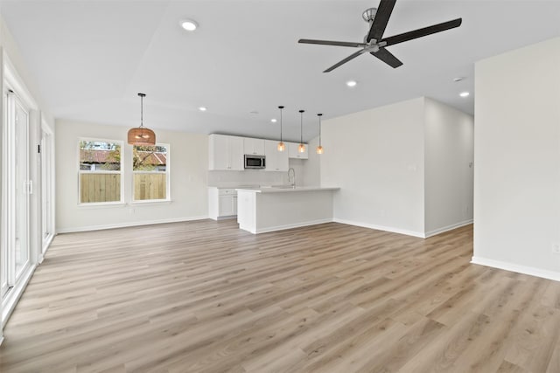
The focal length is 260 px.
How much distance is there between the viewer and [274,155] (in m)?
8.12

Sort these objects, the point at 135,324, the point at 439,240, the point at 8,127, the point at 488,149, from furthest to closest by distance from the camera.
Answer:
the point at 439,240 → the point at 488,149 → the point at 8,127 → the point at 135,324

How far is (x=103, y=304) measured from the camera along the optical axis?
2352 millimetres

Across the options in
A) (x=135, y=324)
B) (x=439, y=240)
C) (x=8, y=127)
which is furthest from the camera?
(x=439, y=240)

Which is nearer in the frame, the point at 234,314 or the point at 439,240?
the point at 234,314

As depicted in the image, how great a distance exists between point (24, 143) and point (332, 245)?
4.37 meters

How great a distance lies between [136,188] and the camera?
6.34 metres

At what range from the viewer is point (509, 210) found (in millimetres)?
3195

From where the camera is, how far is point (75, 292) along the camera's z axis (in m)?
2.61

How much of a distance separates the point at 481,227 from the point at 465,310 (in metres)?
1.70

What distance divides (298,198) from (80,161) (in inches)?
192

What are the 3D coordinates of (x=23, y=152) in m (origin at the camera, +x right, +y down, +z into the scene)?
(-3.05, -0.41, 3.08)

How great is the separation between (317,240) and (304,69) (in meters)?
2.81

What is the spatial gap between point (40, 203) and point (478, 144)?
19.2ft

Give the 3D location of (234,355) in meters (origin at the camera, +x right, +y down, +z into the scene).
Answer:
(-0.29, 1.10, 1.68)

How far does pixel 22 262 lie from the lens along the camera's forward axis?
3074mm

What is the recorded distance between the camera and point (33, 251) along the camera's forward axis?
326 centimetres

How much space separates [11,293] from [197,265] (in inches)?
68.0

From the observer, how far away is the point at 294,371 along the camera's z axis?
5.02ft

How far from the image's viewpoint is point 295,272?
309cm

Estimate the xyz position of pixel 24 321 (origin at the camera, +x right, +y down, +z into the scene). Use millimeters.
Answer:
(-2047, 1081, 2076)

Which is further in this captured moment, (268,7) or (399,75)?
(399,75)
